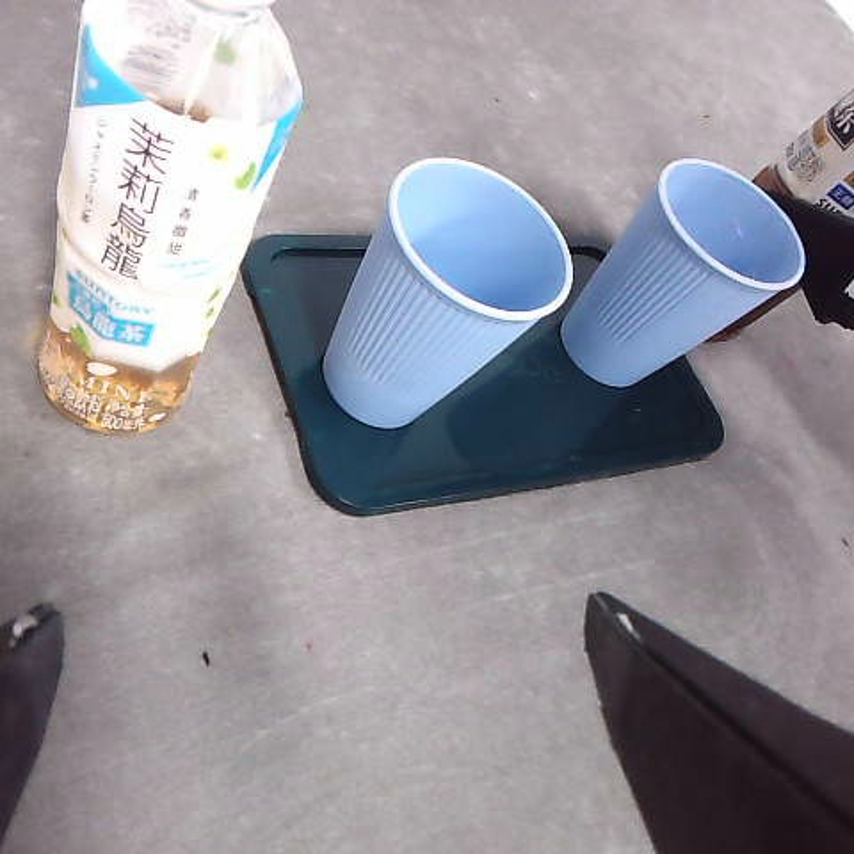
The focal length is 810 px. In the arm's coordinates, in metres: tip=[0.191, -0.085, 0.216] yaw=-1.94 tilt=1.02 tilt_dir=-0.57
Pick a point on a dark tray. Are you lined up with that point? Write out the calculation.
Dark tray: pixel (529, 426)
Going straight down, the gripper lands at: (149, 842)
Gap right in the picture ≈ 0.174 m
Gap up in the picture ≈ 0.206 m
Picture right, in the arm's axes = (cos(yaw), sin(yaw)) = (cos(-1.94), sin(-1.94)) = (-0.361, -0.933)
Picture up, in the arm's axes = (-sin(yaw), cos(yaw)) = (0.933, -0.361)
Move = gap right * picture right + gap up * picture up = 0.174 * (-0.361, -0.933) + 0.206 * (0.933, -0.361) = (0.129, -0.237) m
Target = tip + move = (0.191, -0.085) + (0.129, -0.237) = (0.320, -0.322) m
Length of the move = sqrt(0.129^2 + (-0.237)^2) = 0.270 m
Lined up (within 0.02 m)? 0.270 >= 0.02, so no
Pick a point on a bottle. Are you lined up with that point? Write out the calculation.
Bottle: pixel (184, 111)
Going straight down, the gripper lands at: (149, 842)
Gap right in the picture ≈ -0.034 m, after correcting for the viewing angle (in raw pixels, the point is right of the landing spot)
Gap up in the picture ≈ 0.149 m
Picture right, in the arm's axes = (cos(yaw), sin(yaw)) = (cos(-1.94), sin(-1.94)) = (-0.361, -0.933)
Picture up, in the arm's axes = (-sin(yaw), cos(yaw)) = (0.933, -0.361)
Move = gap right * picture right + gap up * picture up = -0.034 * (-0.361, -0.933) + 0.149 * (0.933, -0.361) = (0.151, -0.022) m
Target = tip + move = (0.191, -0.085) + (0.151, -0.022) = (0.342, -0.107) m
Length of the move = sqrt(0.151^2 + (-0.022)^2) = 0.153 m
Lined up (within 0.02 m)? 0.153 >= 0.02, so no
